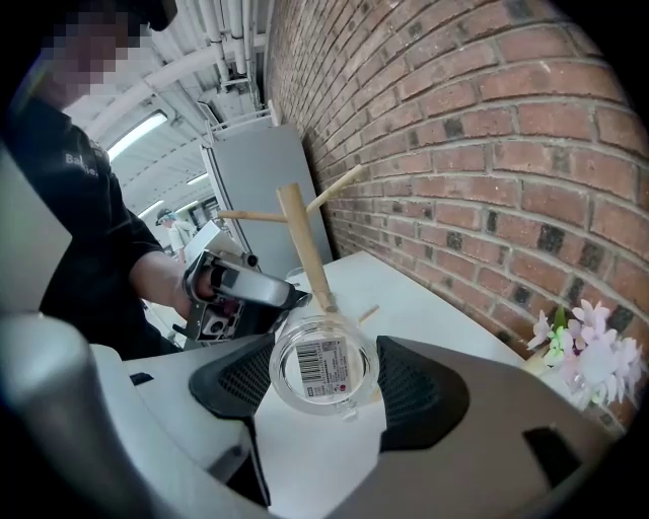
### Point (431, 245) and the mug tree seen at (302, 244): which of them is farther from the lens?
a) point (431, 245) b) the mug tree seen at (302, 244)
a

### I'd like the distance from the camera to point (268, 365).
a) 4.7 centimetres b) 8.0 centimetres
b

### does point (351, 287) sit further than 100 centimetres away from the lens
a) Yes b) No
b

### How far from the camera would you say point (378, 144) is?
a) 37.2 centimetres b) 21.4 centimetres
a

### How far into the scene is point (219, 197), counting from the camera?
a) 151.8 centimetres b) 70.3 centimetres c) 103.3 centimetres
b

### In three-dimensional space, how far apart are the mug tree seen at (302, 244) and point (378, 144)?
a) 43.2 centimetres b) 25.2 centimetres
a

